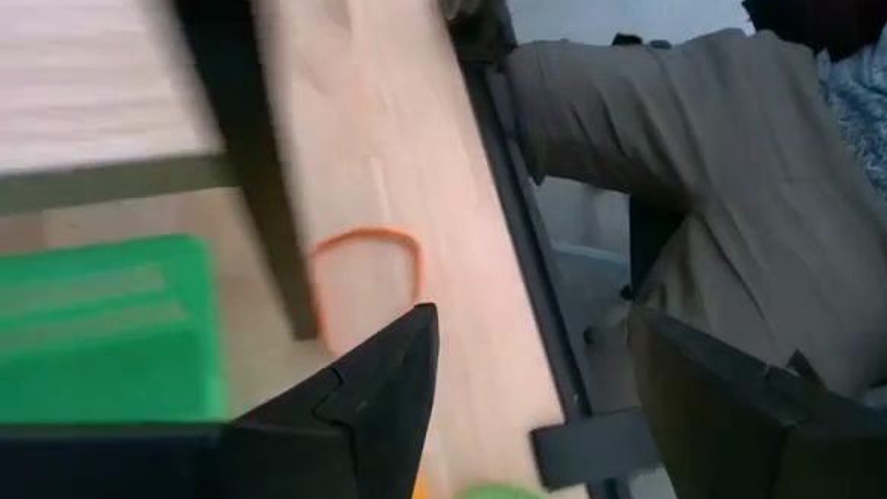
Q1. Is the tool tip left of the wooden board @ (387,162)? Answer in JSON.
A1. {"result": false}

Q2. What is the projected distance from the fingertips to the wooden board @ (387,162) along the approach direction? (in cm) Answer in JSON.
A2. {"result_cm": 15.6}

